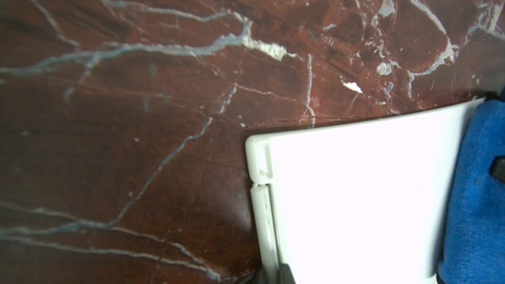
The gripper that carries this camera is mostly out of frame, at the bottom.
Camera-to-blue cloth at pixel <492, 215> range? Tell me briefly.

Approximately 15 centimetres.

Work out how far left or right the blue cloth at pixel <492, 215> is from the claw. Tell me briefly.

Maybe 17 centimetres to the right.

